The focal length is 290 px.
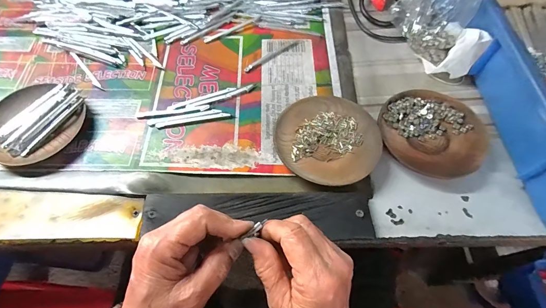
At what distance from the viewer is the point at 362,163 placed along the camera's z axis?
0.323 metres

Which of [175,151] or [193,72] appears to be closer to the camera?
[175,151]

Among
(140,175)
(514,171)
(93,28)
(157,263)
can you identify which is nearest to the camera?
(157,263)

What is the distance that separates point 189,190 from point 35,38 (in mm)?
346

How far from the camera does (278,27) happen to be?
1.455 ft

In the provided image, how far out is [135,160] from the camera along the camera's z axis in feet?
1.048

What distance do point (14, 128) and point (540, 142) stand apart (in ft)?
1.833

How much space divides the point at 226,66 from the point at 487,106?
331 mm

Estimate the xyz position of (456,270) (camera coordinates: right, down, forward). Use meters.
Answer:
(0.491, 0.316, 0.834)

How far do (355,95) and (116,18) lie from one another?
362 mm

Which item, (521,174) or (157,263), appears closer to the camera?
(157,263)

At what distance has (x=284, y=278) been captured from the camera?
220 mm

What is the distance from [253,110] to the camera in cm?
36.9

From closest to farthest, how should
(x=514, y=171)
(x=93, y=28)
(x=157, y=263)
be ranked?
(x=157, y=263)
(x=514, y=171)
(x=93, y=28)

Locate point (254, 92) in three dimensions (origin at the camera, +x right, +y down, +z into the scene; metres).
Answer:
(-0.026, -0.079, 0.381)

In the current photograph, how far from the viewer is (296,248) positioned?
0.207 meters

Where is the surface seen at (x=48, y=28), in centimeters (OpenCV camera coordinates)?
(-33.1, -18.4, 41.0)

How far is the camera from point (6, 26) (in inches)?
16.36

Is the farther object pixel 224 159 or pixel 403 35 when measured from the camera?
pixel 403 35

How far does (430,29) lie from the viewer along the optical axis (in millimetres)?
417

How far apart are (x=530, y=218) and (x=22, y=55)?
65.1cm

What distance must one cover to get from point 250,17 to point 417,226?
35.9 centimetres

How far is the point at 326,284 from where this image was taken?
0.196 metres
